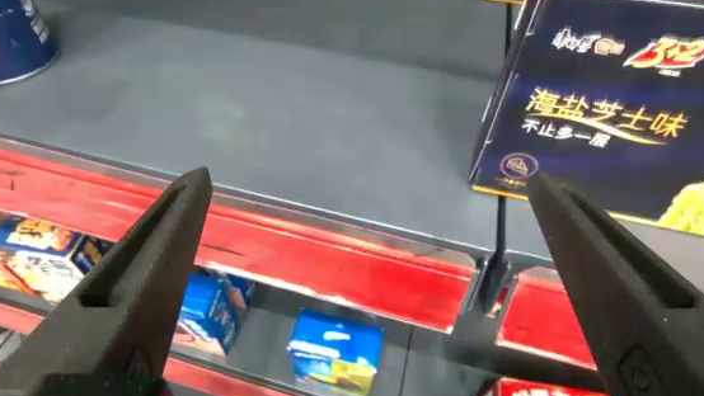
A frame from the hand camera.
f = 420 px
### Compare the point at (80, 177) with the dark blue box at (625, 108): which one is closer to the camera?
the dark blue box at (625, 108)

### How much further away from here is the point at (36, 189) than the point at (346, 218) (centimetres)?
around 3.6 centimeters

### Tell me how far into the scene the point at (85, 292) sits, measured from the camera. I need it in centimetres.
around 7.7 centimeters

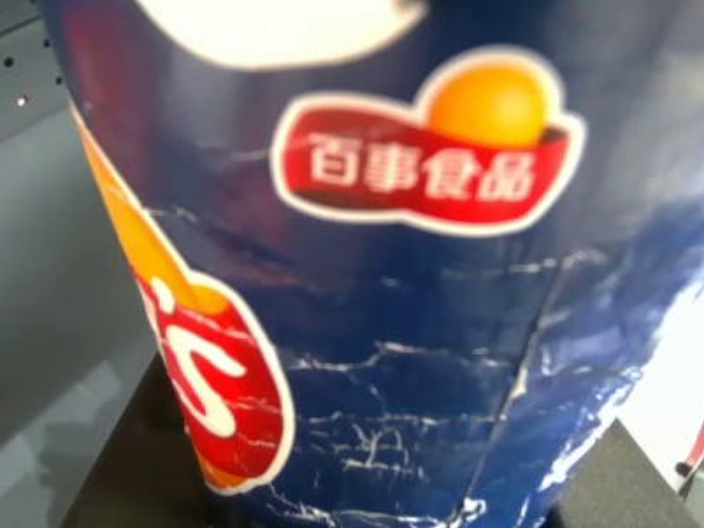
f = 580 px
### Tell me how far into the scene the point at (23, 323) sits, measured from the camera. I need it in centimetres.
around 24.8 centimeters

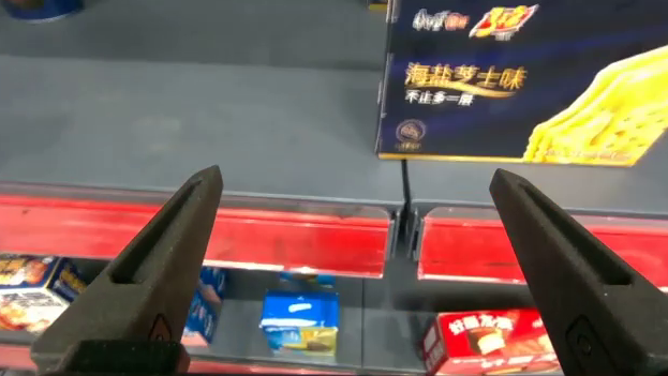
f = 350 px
### Tell me how far into the scene the dark blue box at (529, 77) sits, measured from the camera. I need it in centimetres.
around 18.1 centimeters

